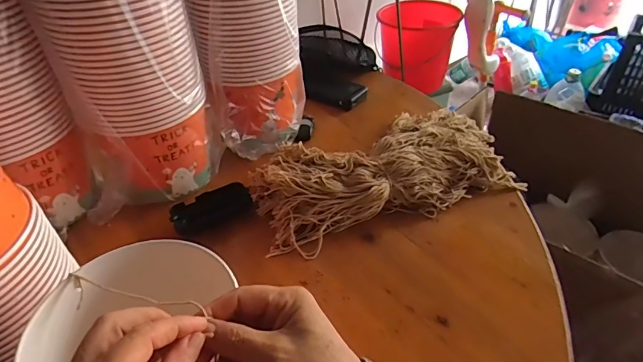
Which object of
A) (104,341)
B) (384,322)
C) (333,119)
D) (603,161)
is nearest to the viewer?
(104,341)

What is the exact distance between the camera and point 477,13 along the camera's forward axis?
1.493 metres

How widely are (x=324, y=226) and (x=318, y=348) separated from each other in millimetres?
300

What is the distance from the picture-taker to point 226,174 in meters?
0.678

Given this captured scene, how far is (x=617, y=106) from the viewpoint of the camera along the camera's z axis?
165.0 centimetres

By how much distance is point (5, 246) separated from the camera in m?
0.353

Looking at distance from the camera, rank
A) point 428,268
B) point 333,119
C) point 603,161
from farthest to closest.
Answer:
point 603,161
point 333,119
point 428,268

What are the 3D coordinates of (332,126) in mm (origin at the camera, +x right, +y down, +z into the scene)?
(20, -99, 761)

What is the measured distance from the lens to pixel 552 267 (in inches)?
20.15

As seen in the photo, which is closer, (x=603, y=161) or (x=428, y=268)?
(x=428, y=268)

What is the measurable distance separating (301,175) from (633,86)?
168.8cm

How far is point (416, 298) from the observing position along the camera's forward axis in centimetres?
48.4

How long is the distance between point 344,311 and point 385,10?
1355 mm

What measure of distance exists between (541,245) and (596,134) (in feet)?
1.950

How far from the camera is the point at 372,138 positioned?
0.735m

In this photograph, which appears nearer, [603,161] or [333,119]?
[333,119]

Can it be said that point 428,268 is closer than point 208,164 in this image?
Yes

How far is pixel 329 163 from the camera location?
581mm

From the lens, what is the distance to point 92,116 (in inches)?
20.22

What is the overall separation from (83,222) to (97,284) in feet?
0.982

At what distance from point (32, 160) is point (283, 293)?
421mm

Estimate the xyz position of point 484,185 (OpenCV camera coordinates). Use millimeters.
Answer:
(241, 7, 618)

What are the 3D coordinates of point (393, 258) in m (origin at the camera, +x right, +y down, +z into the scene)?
(0.092, 0.098, 0.528)
